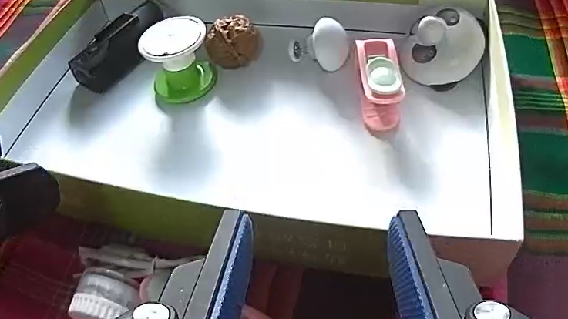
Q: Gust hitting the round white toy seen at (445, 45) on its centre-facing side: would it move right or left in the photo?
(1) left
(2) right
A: (2)
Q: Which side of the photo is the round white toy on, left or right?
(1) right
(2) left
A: (1)
